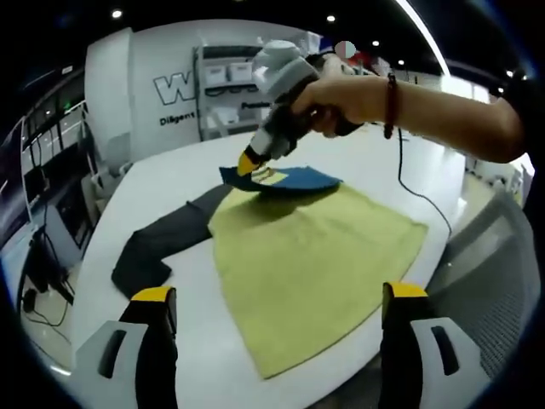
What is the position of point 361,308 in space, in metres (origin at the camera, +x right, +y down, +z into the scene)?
(0.101, 0.123, 0.172)

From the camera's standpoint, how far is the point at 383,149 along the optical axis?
30.05 inches

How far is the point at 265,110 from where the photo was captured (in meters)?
2.31

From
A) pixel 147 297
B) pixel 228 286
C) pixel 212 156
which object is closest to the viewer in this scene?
pixel 147 297

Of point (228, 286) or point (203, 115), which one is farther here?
point (203, 115)

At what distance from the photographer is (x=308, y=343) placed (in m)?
0.14

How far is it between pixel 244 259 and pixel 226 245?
0.136ft

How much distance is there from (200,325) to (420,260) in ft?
1.08

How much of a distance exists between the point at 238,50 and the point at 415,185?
8.653 ft

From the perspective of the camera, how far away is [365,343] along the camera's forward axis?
13.2cm

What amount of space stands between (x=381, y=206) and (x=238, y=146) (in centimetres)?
67.0

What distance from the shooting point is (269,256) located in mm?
253

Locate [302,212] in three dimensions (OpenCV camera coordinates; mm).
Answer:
(50, 16, 339)

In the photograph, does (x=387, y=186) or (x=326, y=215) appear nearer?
(x=326, y=215)

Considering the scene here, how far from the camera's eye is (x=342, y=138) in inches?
36.92

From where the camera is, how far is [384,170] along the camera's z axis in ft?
1.71

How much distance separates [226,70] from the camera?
172.1 centimetres
